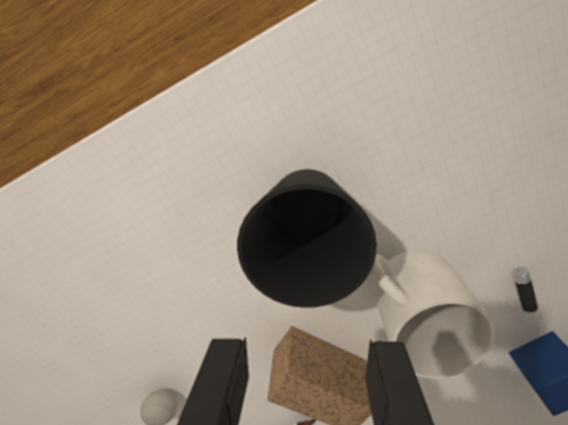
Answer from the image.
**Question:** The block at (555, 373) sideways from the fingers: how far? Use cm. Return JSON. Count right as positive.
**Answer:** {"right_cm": 24.6}

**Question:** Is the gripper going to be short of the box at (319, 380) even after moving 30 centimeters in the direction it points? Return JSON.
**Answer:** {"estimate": false}

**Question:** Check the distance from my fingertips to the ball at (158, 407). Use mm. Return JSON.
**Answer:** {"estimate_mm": 330}

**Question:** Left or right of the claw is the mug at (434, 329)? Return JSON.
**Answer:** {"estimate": "right"}

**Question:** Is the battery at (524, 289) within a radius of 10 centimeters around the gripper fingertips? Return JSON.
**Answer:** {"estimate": false}

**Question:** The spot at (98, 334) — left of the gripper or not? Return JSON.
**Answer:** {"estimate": true}

